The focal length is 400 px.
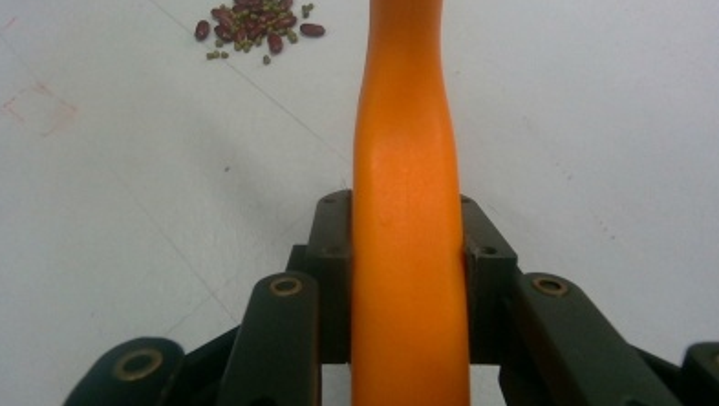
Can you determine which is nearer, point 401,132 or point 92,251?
point 401,132

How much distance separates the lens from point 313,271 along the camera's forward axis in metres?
0.077

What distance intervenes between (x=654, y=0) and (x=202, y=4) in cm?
30.1

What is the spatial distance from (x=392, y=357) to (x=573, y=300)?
3.3 cm

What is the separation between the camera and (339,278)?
3.03 inches

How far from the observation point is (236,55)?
25.0 cm

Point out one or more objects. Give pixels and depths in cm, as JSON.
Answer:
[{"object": "handle", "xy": [407, 165], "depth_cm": 8.6}]

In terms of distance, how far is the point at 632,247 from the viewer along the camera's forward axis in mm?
183

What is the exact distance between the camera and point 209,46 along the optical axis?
255 millimetres

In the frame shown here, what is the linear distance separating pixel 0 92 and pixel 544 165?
0.324 m

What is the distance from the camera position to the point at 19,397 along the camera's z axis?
6.50 inches

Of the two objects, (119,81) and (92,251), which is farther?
(119,81)

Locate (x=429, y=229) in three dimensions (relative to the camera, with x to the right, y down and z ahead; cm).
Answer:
(1.4, 0.5, 8.1)

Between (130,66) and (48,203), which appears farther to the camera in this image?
(130,66)

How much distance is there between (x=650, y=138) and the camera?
0.686ft

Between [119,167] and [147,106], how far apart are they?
0.042 m

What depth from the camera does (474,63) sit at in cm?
23.8

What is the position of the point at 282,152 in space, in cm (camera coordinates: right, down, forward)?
(-4.1, -2.7, 21.5)
